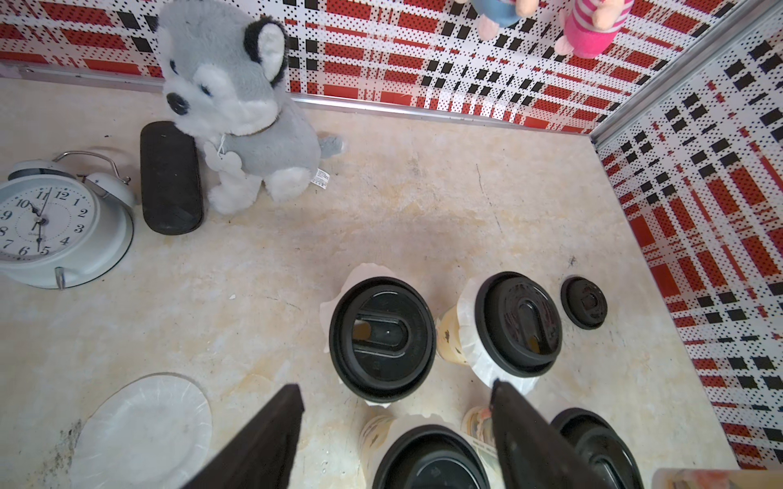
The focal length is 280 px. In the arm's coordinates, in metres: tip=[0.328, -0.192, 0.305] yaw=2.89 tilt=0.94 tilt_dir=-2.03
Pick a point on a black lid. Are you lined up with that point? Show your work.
Black lid: at (381, 330)
Spot straight below the gripper: (351, 388)
Gap right in the picture: about 0.020 m
Gap up in the picture: about 0.038 m
Picture right, in the arm's axes = (cos(yaw), sin(yaw)) = (cos(2.89), sin(2.89)) = (-0.969, 0.249)
Picture up, in the arm's axes = (-sin(yaw), cos(yaw)) = (-0.249, -0.969)
Move = gap right * picture right + gap up * picture up = 0.020 * (-0.969, 0.249) + 0.038 * (-0.249, -0.969) = (-0.029, -0.032) m
Target = tip + move = (0.328, -0.192) + (-0.029, -0.032) = (0.299, -0.224) m
Distance to move = sqrt((-0.029)^2 + (-0.032)^2) = 0.043 m
Lined up (within 0.02 m)? 0.043 >= 0.02, so no
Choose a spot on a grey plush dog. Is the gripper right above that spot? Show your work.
Grey plush dog: at (221, 56)
Spot straight below the gripper: (351, 388)
Gap right in the picture: about -0.134 m
Gap up in the picture: about 0.247 m
Picture right, in the arm's axes = (cos(yaw), sin(yaw)) = (cos(2.89), sin(2.89)) = (-0.969, 0.249)
Picture up, in the arm's axes = (-sin(yaw), cos(yaw)) = (-0.249, -0.969)
Move = gap right * picture right + gap up * picture up = -0.134 * (-0.969, 0.249) + 0.247 * (-0.249, -0.969) = (0.068, -0.273) m
Target = tip + move = (0.328, -0.192) + (0.068, -0.273) = (0.396, -0.465) m
Distance to move = sqrt(0.068^2 + (-0.273)^2) = 0.281 m
Lined up (within 0.02 m)? 0.281 >= 0.02, so no
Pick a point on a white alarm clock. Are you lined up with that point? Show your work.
White alarm clock: at (69, 257)
Spot straight below the gripper: (351, 388)
Gap right in the picture: about -0.287 m
Gap up in the picture: about 0.117 m
Picture right, in the arm's axes = (cos(yaw), sin(yaw)) = (cos(2.89), sin(2.89)) = (-0.969, 0.249)
Picture up, in the arm's axes = (-sin(yaw), cos(yaw)) = (-0.249, -0.969)
Move = gap right * picture right + gap up * picture up = -0.287 * (-0.969, 0.249) + 0.117 * (-0.249, -0.969) = (0.249, -0.185) m
Target = tip + move = (0.328, -0.192) + (0.249, -0.185) = (0.577, -0.377) m
Distance to move = sqrt(0.249^2 + (-0.185)^2) = 0.310 m
Lined up (within 0.02 m)? 0.310 >= 0.02, so no
